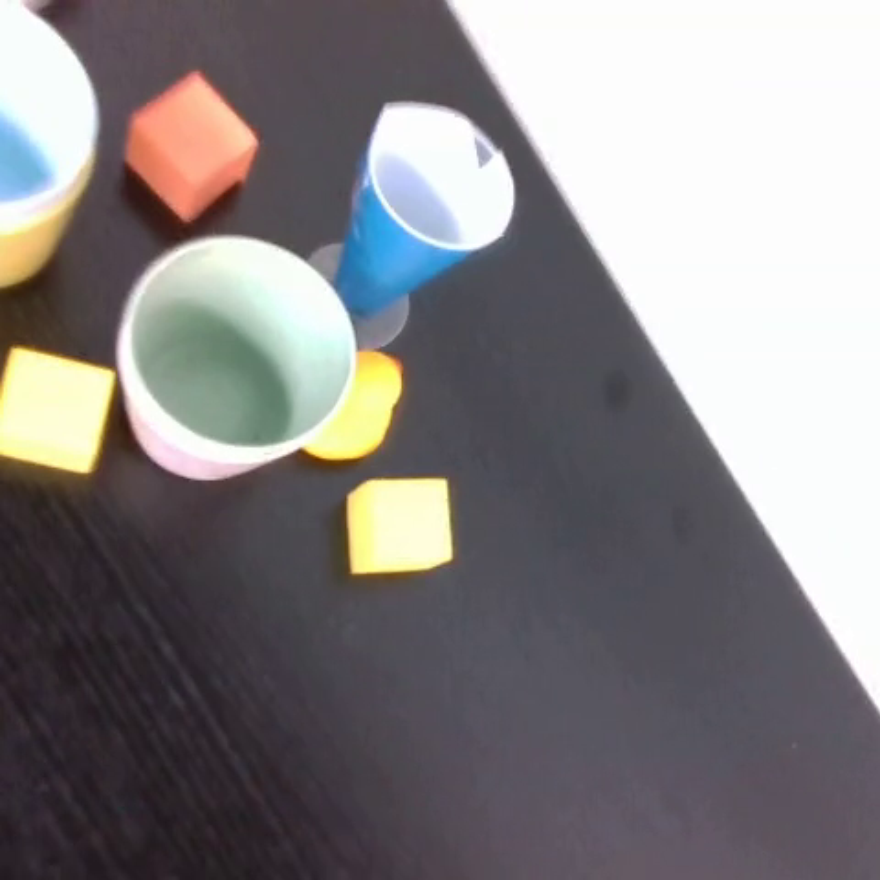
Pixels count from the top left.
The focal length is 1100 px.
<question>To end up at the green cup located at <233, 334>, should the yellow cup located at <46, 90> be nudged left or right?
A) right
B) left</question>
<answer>A) right</answer>
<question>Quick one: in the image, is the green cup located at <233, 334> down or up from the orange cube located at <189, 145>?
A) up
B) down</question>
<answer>B) down</answer>
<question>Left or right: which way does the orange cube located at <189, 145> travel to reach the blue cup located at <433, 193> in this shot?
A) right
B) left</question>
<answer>A) right</answer>
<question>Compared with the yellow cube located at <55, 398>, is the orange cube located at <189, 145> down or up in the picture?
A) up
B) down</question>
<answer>A) up</answer>
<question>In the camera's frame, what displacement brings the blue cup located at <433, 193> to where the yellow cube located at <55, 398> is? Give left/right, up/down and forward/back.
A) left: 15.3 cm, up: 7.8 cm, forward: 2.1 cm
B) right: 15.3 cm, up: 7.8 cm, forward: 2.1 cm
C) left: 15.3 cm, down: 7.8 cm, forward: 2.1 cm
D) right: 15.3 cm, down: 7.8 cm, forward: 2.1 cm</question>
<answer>C) left: 15.3 cm, down: 7.8 cm, forward: 2.1 cm</answer>
